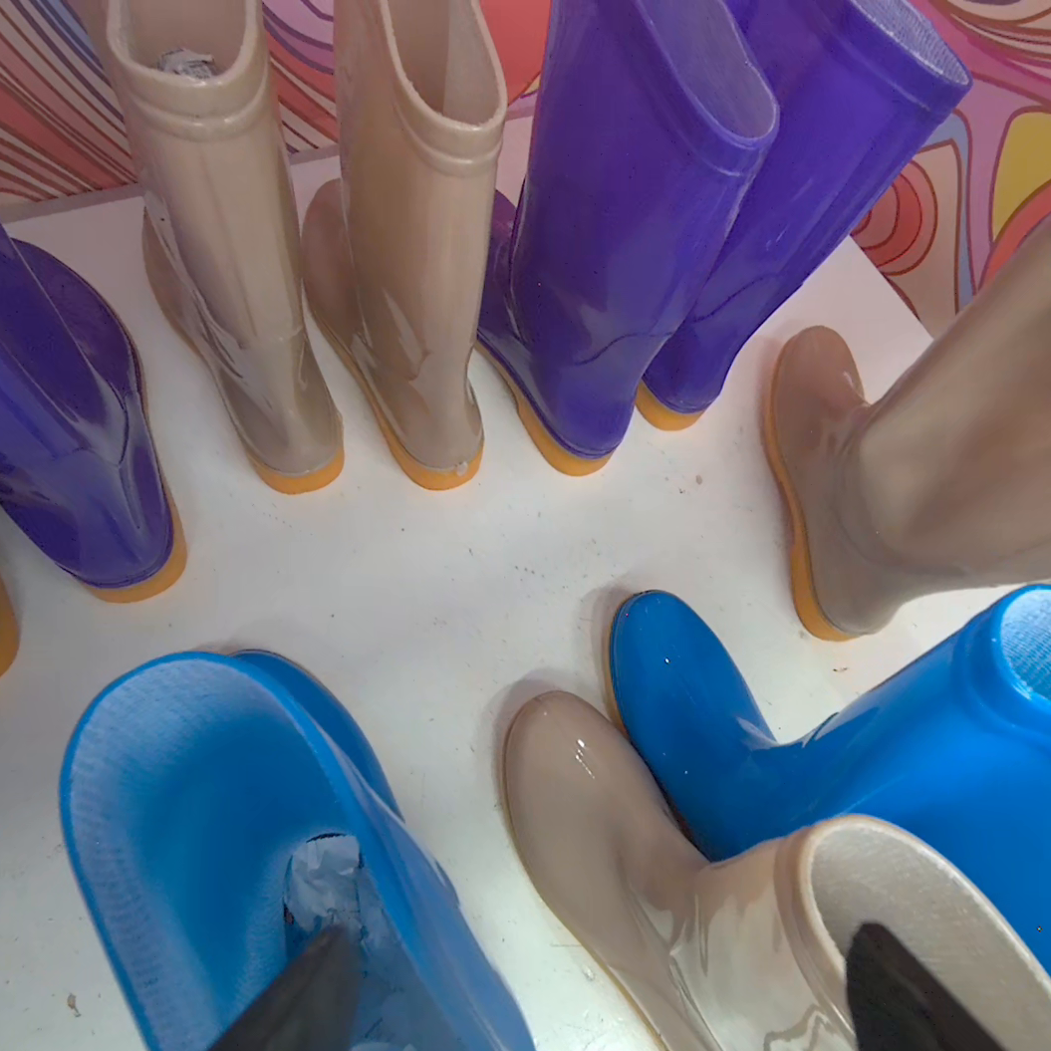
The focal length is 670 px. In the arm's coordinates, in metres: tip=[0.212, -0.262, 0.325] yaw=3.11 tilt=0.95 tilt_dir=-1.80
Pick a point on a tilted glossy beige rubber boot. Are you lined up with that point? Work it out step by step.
Tilted glossy beige rubber boot: at (986, 456)
Where the gripper would land if lowered vertically: (452, 945)
Error right in the picture ≈ 0.253 m
Error up in the picture ≈ 0.223 m
Picture right, in the arm's axes = (cos(yaw), sin(yaw)) = (cos(3.11), sin(3.11)) = (-1.000, 0.032)
Picture up, in the arm's axes = (-sin(yaw), cos(yaw)) = (-0.032, -1.000)
Move = error right × picture right + error up × picture up = 0.253 × (-1.000, 0.032) + 0.223 × (-0.032, -1.000) = (-0.260, -0.215) m
New position = tip + move = (0.212, -0.262) + (-0.260, -0.215) = (-0.048, -0.477) m
Distance to move = √((-0.260)² + (-0.215)²) = 0.337 m
Lined up (within 0.02 m)? 0.337 ≥ 0.02, so no
